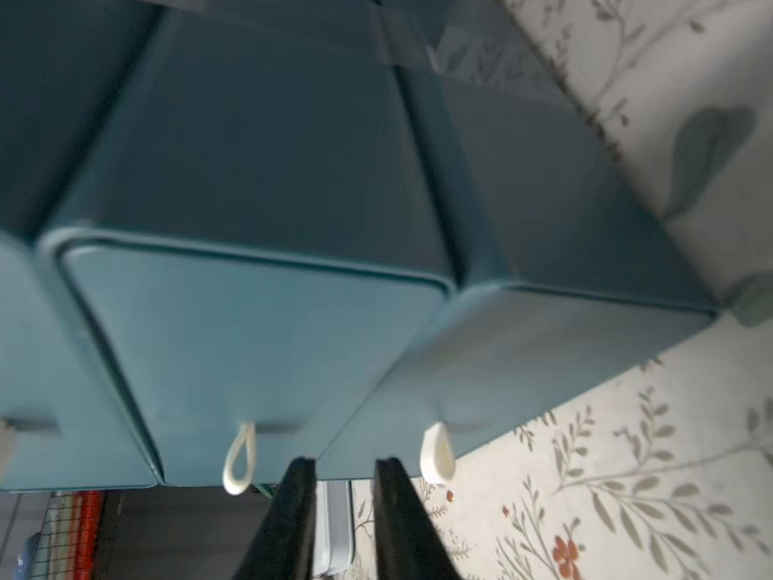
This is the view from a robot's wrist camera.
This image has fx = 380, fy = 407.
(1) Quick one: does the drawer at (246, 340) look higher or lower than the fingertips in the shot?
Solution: The drawer at (246, 340) is higher in the shot.
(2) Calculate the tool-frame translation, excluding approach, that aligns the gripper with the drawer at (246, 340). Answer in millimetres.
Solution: It's 24 mm to the left and 35 mm up.
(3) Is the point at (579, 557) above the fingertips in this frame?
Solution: No.
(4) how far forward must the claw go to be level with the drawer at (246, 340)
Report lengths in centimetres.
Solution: Roughly 0.6 cm ahead of the tips.
